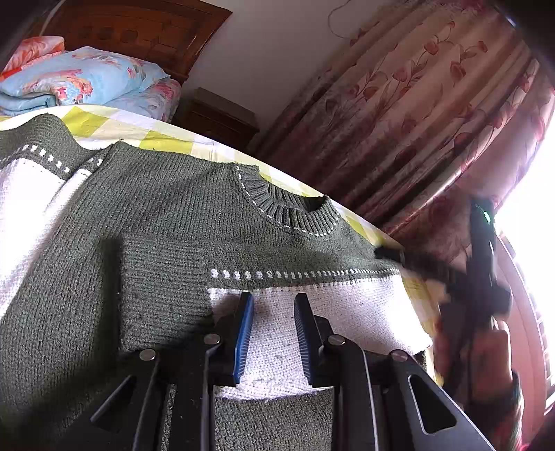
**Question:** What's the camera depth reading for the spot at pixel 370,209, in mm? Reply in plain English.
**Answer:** In camera coordinates, the spot at pixel 370,209 has a depth of 643 millimeters.

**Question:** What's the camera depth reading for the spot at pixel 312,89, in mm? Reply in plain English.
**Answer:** In camera coordinates, the spot at pixel 312,89 has a depth of 1133 millimeters.

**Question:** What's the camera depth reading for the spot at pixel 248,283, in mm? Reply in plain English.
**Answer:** In camera coordinates, the spot at pixel 248,283 has a depth of 142 millimeters.

